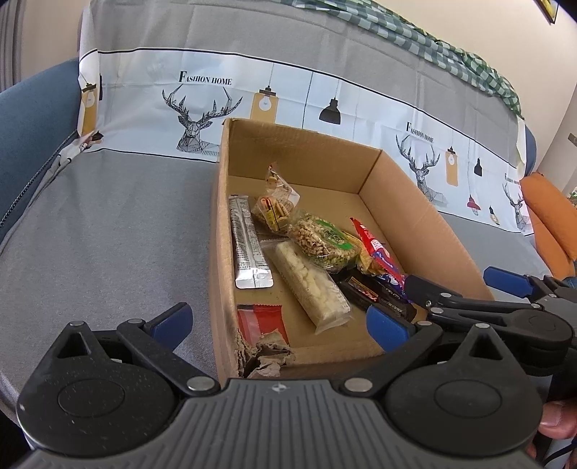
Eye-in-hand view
Q: Range to the spot at pixel (436,244)?
a. 464 millimetres b. 922 millimetres c. 329 millimetres d. 654 millimetres
A: c
Q: Range to the spot at pixel (189,242)?
a. 345 millimetres b. 195 millimetres c. 62 millimetres d. 110 millimetres
A: a
Q: Range to the spot at pixel (145,128)?
a. 517 millimetres b. 244 millimetres
A: a
Q: Range to the spot at pixel (142,87)?
a. 1011 millimetres b. 496 millimetres
A: b
Q: Range to the spot at pixel (357,49)?
a. 261 millimetres b. 561 millimetres c. 383 millimetres
A: b
Q: Range to the spot at pixel (299,303)?
a. 294 millimetres b. 149 millimetres
A: a
